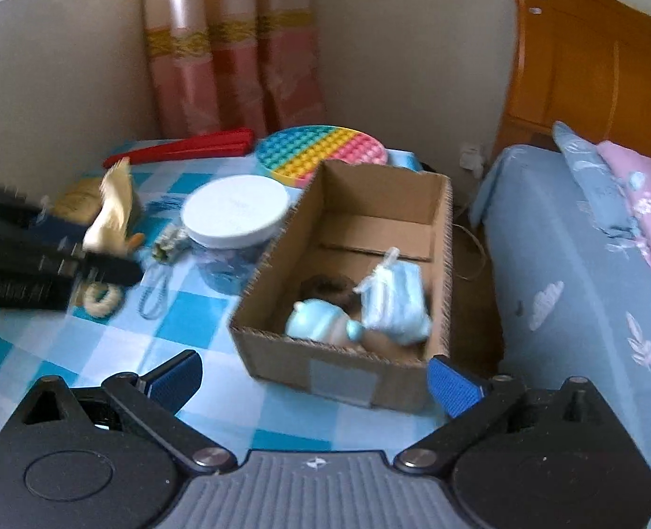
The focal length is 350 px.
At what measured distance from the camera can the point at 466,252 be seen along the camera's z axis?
1180 millimetres

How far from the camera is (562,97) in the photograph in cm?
80.3

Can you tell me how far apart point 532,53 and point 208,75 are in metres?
0.89

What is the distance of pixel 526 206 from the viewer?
777 millimetres

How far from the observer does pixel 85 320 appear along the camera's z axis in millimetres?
287

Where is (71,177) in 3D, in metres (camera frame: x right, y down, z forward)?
(-0.449, -0.159, 0.489)

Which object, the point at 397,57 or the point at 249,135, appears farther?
the point at 397,57

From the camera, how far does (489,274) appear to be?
1097 millimetres

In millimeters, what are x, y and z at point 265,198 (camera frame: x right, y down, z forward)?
(-54, -60, 309)

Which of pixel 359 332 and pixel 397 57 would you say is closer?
pixel 359 332

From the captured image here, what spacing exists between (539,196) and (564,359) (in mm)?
406

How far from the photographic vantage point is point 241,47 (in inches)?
24.26

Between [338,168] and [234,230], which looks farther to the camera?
[338,168]

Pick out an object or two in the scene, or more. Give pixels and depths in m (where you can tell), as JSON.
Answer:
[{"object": "cream ring", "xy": [102, 300]}, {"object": "red folded fan", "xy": [181, 149], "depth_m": 0.527}, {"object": "white-lidded jar", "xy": [234, 214], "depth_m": 0.293}, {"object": "bed", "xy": [586, 281], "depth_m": 0.505}, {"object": "pale blue round toy", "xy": [319, 326], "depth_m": 0.229}, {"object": "box", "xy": [338, 369], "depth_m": 0.209}]

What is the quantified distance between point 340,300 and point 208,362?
121 millimetres

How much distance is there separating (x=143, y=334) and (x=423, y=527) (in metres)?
0.30

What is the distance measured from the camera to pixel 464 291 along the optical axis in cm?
109.0

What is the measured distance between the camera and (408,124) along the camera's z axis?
1162mm
